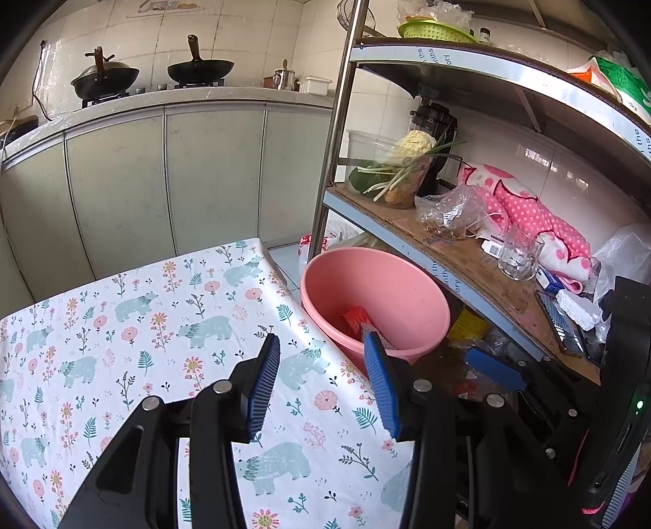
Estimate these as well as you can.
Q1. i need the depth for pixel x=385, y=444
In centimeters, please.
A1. approximately 18.4 centimeters

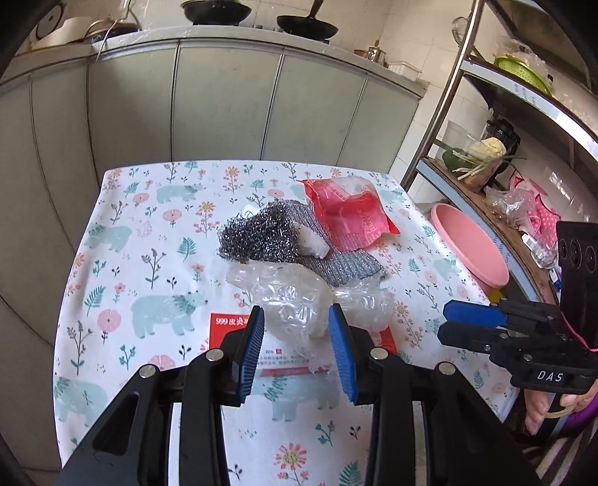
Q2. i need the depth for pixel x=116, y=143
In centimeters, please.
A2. approximately 63.0 centimeters

